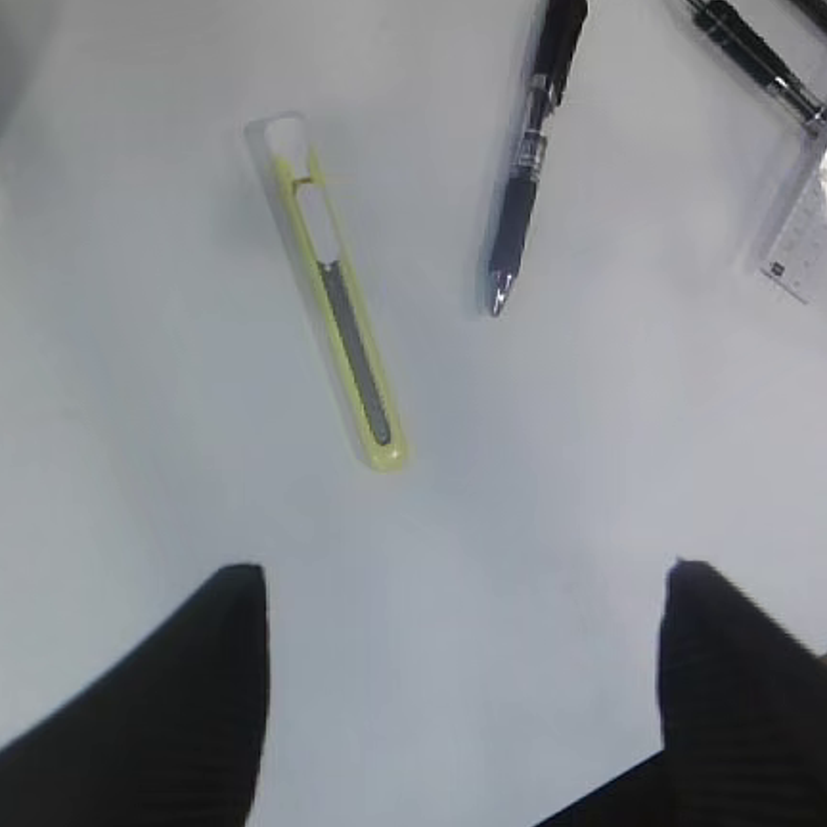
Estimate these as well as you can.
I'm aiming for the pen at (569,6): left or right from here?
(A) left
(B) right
(B)
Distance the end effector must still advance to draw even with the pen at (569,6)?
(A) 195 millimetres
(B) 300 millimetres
(B)
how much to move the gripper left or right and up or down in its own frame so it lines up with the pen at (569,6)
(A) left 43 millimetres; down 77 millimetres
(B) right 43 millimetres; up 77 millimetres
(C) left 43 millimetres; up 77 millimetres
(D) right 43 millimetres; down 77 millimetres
(B)
